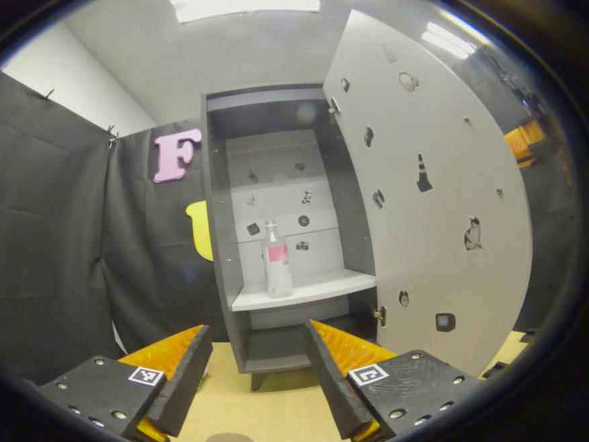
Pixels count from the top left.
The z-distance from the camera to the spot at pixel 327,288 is 0.496 m.
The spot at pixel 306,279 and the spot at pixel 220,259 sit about 0.327 m from each other.
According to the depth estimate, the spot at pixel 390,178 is 0.364 m from the camera.
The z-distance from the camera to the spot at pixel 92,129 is 0.751 m.
